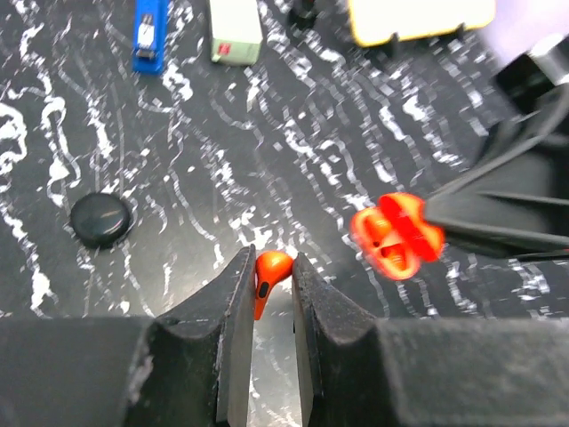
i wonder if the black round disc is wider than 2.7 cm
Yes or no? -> yes
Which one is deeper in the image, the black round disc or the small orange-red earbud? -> I'd go with the black round disc.
